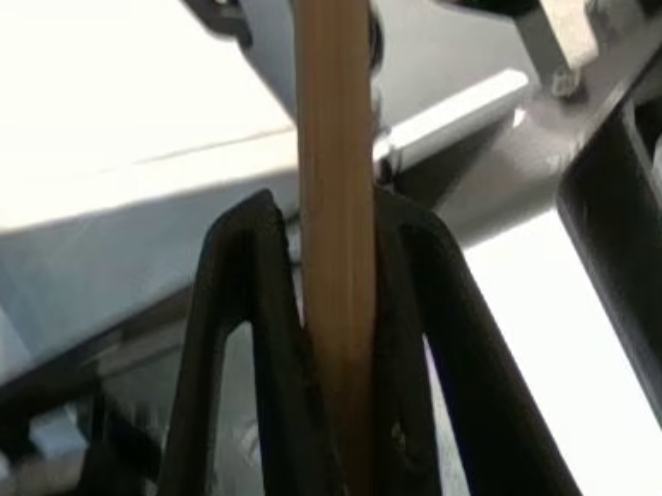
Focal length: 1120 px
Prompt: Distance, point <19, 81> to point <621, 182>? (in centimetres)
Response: 79

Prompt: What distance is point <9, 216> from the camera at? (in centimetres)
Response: 115

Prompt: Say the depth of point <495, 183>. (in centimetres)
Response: 34

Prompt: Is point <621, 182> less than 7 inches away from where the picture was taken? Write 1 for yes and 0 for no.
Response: 0

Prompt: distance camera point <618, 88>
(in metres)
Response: 0.34

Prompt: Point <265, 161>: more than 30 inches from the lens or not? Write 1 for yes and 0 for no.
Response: 1

